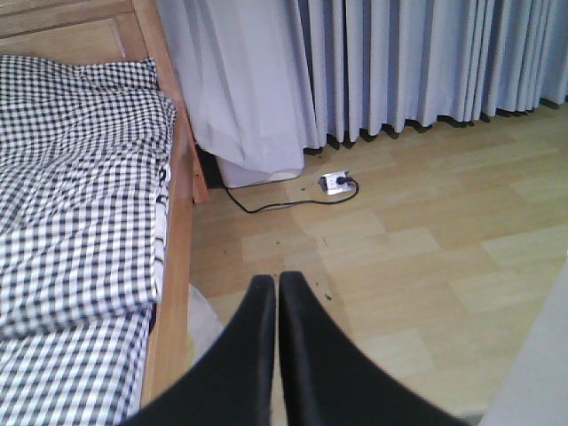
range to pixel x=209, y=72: 1.59 meters
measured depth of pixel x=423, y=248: 1.43 meters
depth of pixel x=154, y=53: 1.45 meters
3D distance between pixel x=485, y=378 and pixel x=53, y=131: 1.28 meters
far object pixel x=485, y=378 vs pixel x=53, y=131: Pixel x=53, y=131
